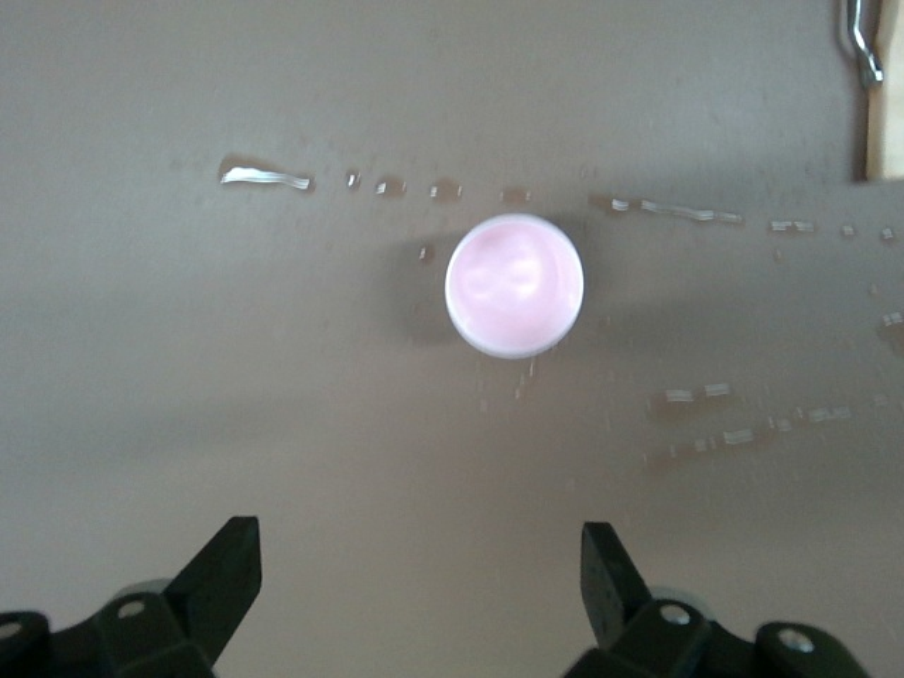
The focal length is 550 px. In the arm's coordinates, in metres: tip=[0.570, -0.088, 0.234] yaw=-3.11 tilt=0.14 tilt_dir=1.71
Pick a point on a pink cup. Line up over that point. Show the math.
Pink cup: at (516, 274)
Where the gripper would land: (436, 357)
Gap right in the image ≈ 0.047 m
Gap up in the image ≈ 0.067 m
Image right, in the arm's axes = (cos(yaw), sin(yaw)) = (cos(-3.11), sin(-3.11)) = (-1.000, -0.032)
Image up, in the arm's axes = (-sin(yaw), cos(yaw)) = (0.032, -1.000)
Move = gap right · image right + gap up · image up = 0.047 · (-1.000, -0.032) + 0.067 · (0.032, -1.000) = (-0.045, -0.069) m
Target = tip + move = (0.570, -0.088) + (-0.045, -0.069) = (0.525, -0.157) m
Length of the move = √((-0.045)² + (-0.069)²) = 0.082 m
Already lined up (within 0.02 m)? 0.082 ≥ 0.02, so no
